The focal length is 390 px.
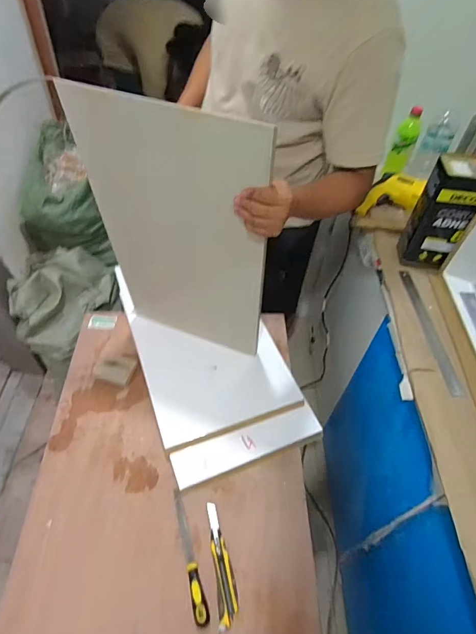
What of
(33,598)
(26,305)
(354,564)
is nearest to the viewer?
(33,598)

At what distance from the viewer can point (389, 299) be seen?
0.889m

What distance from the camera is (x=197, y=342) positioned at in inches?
41.46

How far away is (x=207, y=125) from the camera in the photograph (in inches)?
29.40

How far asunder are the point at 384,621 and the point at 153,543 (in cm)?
59.0

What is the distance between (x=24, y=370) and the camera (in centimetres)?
155.7

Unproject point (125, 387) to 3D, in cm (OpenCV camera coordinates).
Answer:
(-29.5, 18.7, 102.2)

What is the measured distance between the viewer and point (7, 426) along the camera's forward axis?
141.1 cm

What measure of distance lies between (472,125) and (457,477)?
0.969 meters

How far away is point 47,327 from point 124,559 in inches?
31.01

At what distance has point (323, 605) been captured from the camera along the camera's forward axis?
1.194 m

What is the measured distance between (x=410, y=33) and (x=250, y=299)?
969 mm

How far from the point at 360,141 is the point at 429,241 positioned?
0.311 metres

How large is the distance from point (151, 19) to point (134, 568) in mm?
2207

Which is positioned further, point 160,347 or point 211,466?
point 160,347

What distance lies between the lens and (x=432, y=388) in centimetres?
72.0

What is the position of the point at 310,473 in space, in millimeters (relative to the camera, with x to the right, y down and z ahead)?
(262, 566, 1408)

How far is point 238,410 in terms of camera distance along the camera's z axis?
97.8 cm

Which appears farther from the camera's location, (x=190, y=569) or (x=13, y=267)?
(x=13, y=267)

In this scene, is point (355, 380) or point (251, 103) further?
point (355, 380)

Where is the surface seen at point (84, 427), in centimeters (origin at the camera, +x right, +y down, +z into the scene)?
(-37.5, 27.0, 95.4)

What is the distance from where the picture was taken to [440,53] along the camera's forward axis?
1.112 m

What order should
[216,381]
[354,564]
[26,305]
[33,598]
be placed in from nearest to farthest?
[33,598], [216,381], [354,564], [26,305]
